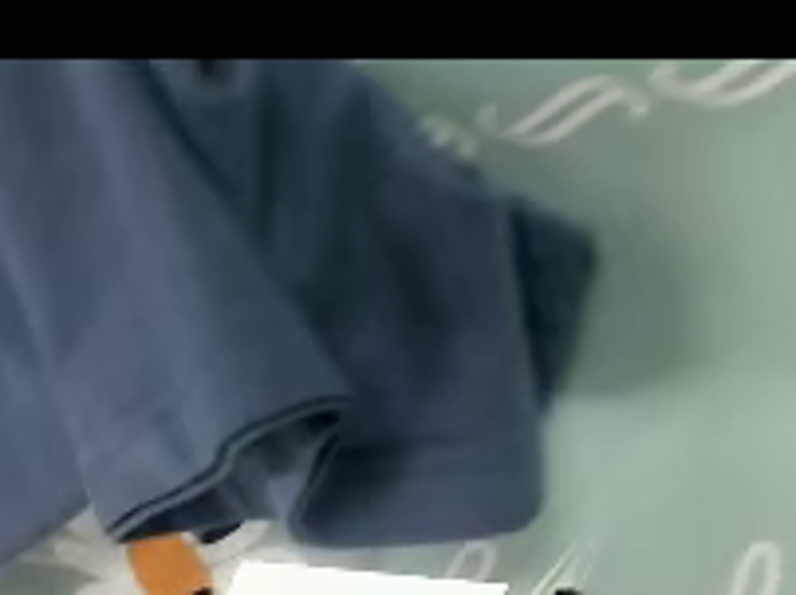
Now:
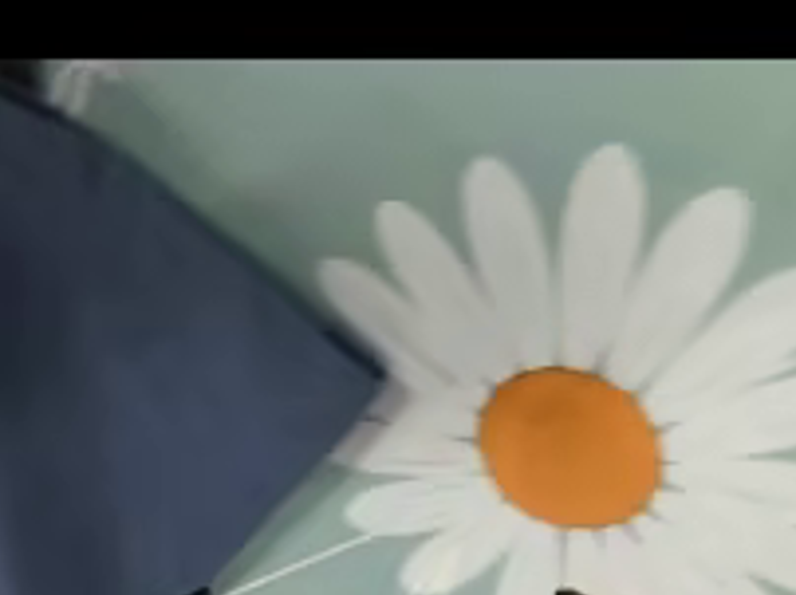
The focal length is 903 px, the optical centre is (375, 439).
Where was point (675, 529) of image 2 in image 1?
out of view
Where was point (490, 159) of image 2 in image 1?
out of view
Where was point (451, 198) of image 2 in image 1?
out of view
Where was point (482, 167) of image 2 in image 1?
out of view
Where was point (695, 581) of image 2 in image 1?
out of view
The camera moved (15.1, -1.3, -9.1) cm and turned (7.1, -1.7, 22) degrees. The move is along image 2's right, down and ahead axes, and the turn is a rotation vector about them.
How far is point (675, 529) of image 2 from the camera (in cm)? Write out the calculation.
In image 1: out of view, so can't triangulate
Estimated depth ≈ 20.6 cm
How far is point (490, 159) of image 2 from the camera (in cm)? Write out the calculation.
In image 1: out of view, so can't triangulate
Estimated depth ≈ 18.0 cm
